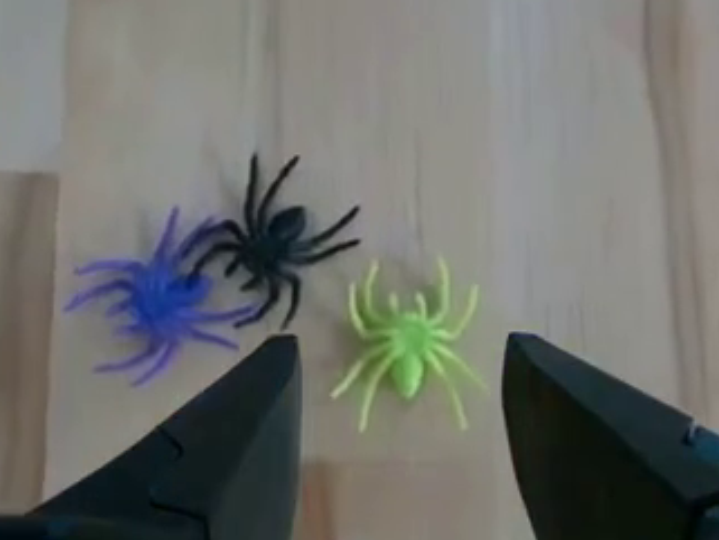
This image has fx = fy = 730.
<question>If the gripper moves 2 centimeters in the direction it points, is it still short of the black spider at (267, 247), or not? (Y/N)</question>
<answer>Y</answer>
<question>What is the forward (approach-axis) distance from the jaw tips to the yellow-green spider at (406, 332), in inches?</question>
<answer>About 1.3 inches along the axis.</answer>
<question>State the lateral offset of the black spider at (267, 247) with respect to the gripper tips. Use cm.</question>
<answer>Maybe 2.6 centimeters left.</answer>
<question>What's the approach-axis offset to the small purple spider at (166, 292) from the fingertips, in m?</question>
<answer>Looks like 0.037 meters.</answer>
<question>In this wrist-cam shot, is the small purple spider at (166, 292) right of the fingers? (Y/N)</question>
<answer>N</answer>
